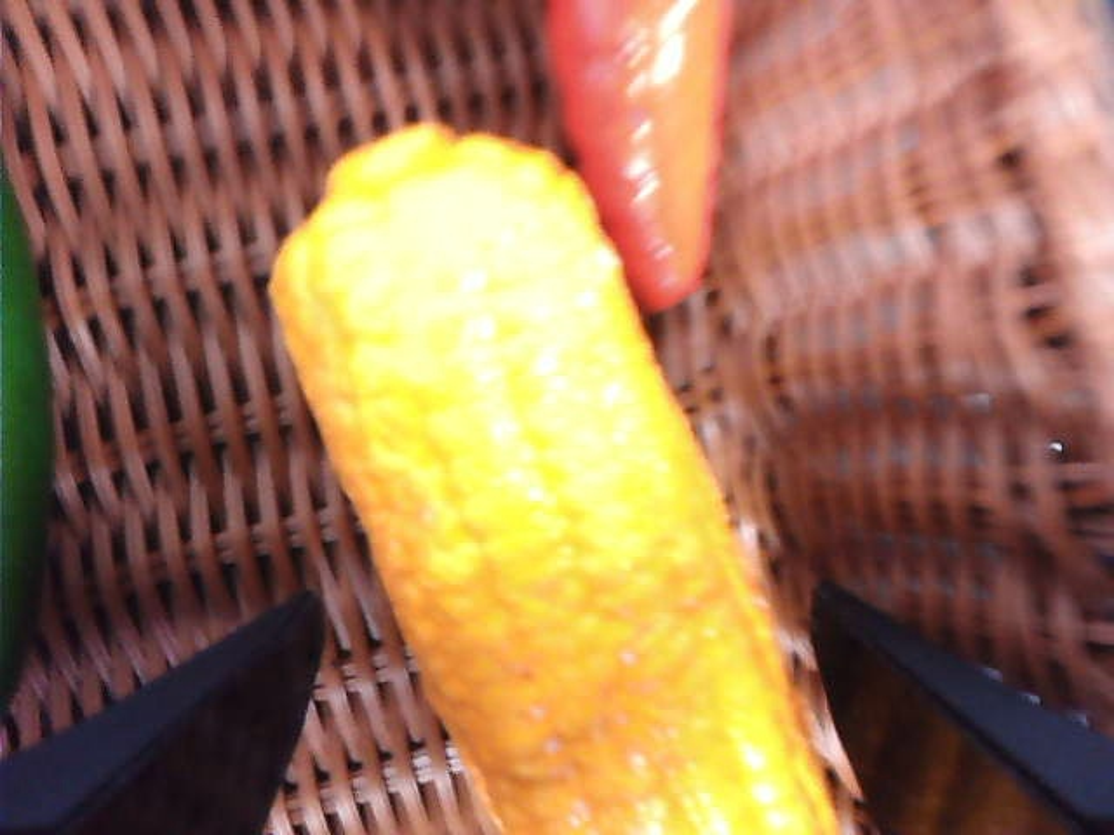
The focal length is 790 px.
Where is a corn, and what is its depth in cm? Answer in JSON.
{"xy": [538, 524], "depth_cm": 9.1}
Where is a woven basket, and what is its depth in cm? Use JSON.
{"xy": [869, 350], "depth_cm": 11.6}
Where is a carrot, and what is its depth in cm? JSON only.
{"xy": [646, 122], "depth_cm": 11.4}
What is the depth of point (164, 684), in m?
0.092
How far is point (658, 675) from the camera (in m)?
0.096
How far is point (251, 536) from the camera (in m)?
0.137
